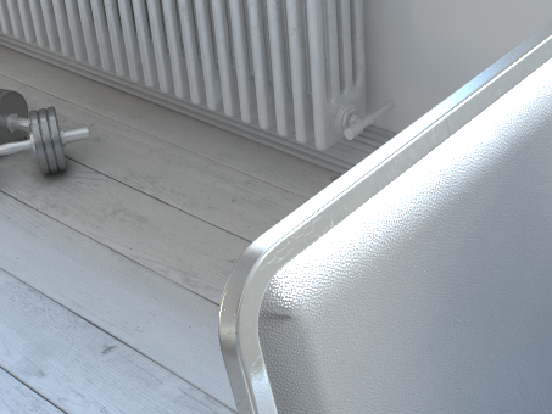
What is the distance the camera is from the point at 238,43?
6.27 ft

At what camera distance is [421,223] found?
617 millimetres

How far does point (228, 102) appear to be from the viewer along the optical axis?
6.59ft

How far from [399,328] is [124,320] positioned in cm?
117

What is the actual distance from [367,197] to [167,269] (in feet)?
4.17

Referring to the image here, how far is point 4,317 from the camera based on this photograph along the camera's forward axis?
176 cm

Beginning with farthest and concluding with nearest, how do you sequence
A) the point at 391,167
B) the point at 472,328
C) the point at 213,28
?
the point at 213,28 > the point at 472,328 > the point at 391,167

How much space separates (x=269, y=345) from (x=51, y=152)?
5.14 ft

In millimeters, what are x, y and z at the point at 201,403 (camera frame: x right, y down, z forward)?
(-108, 285, 1570)

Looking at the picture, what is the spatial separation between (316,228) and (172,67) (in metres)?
1.55

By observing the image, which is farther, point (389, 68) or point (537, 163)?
point (389, 68)

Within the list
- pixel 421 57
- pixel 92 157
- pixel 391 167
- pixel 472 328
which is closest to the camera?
pixel 391 167

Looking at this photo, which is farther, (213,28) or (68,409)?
(213,28)

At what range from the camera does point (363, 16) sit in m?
1.89

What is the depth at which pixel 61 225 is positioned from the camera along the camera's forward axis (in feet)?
6.45

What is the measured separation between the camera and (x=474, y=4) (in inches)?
68.1

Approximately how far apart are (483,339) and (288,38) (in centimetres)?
126

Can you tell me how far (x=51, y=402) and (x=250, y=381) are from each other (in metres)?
1.11

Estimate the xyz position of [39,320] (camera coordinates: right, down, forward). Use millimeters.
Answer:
(-386, 187, 1743)

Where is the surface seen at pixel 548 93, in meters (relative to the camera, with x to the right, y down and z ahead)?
(0.17, -0.07, 0.70)

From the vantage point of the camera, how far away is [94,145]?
2.19 m

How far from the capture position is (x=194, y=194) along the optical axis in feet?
6.62

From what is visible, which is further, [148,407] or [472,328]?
[148,407]
